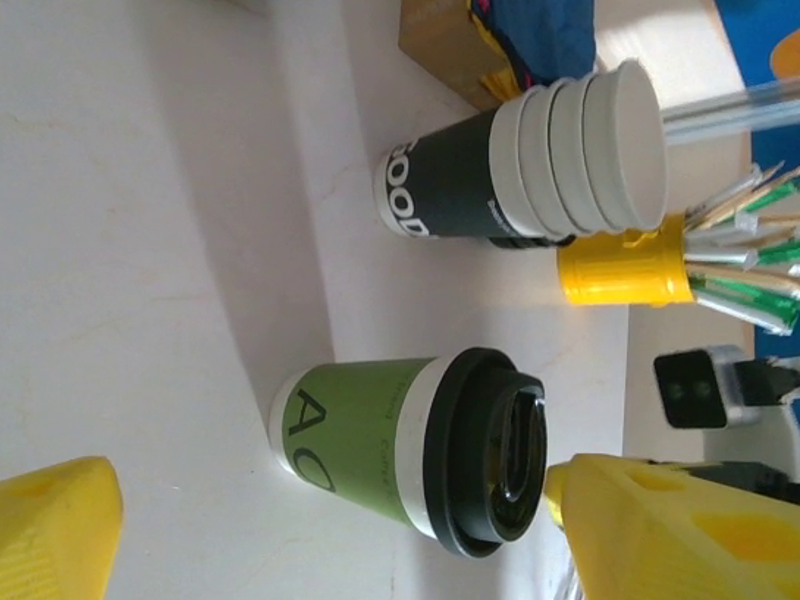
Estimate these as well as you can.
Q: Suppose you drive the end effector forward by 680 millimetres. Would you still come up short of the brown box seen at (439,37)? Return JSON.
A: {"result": false}
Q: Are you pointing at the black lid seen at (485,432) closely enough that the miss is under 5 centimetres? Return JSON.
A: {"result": false}
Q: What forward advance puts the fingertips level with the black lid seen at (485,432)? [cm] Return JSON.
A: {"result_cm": 10.5}
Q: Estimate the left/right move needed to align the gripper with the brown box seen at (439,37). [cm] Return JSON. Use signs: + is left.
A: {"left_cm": -7.1}
